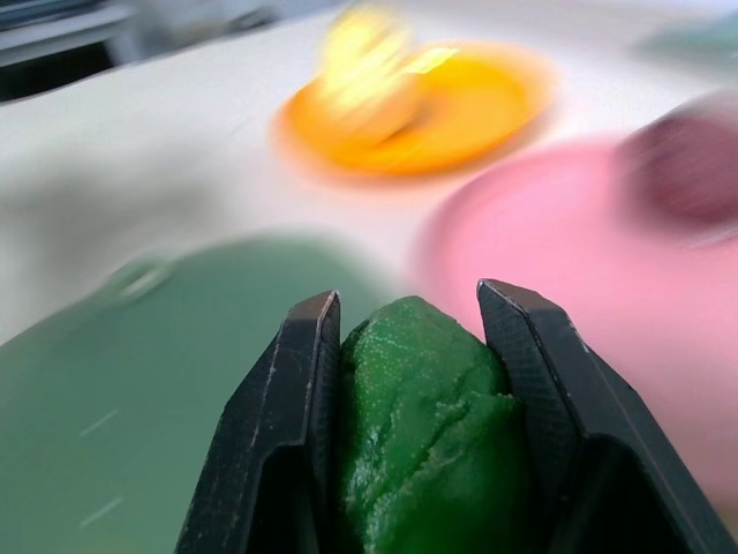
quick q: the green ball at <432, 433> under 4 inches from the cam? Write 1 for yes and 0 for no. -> 1
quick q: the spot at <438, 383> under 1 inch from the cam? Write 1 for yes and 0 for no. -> 0
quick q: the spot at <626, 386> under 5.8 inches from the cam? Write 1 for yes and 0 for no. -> 1
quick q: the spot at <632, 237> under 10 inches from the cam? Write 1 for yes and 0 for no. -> 1
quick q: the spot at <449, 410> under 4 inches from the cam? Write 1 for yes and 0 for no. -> 1
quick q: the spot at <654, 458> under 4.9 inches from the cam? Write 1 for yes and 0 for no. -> 1
